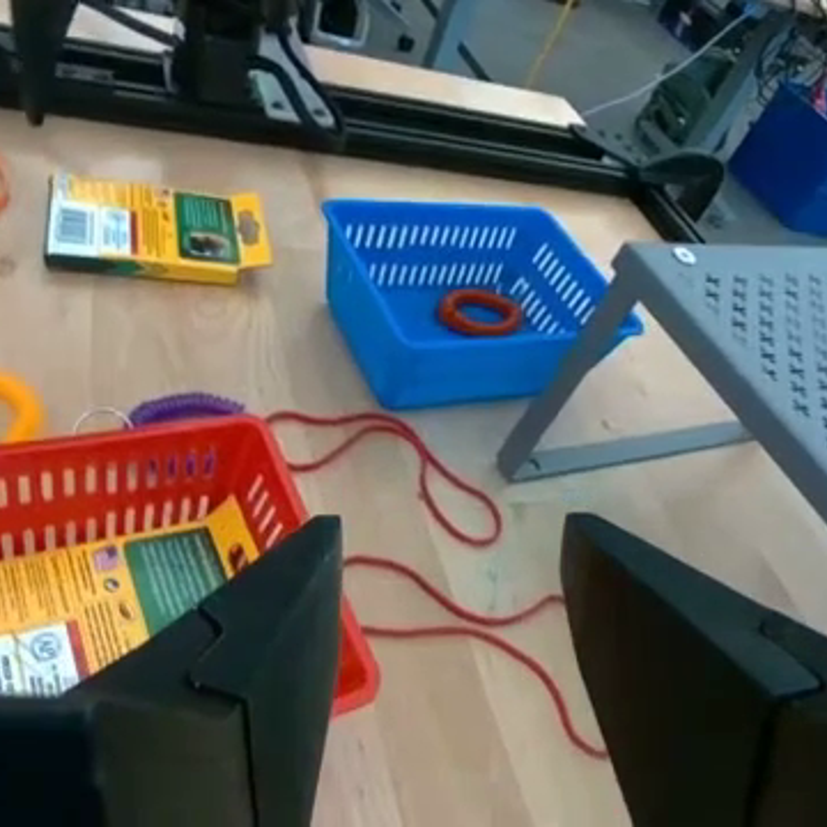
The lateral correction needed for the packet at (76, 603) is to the left.
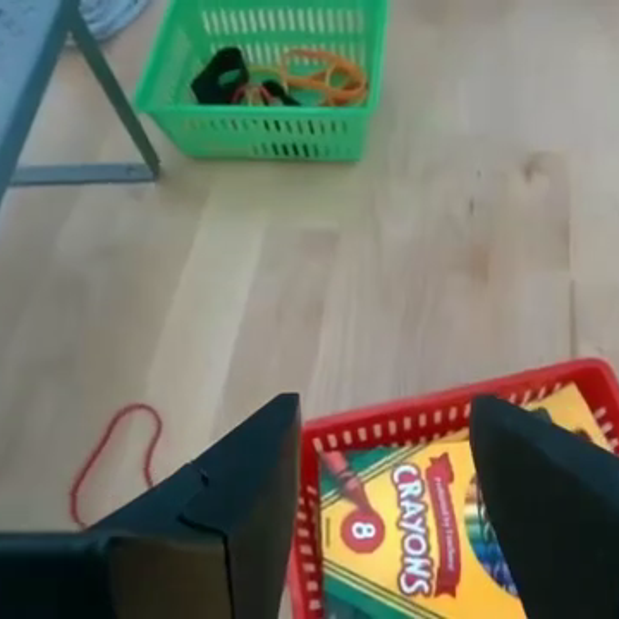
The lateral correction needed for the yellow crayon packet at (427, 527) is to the right.
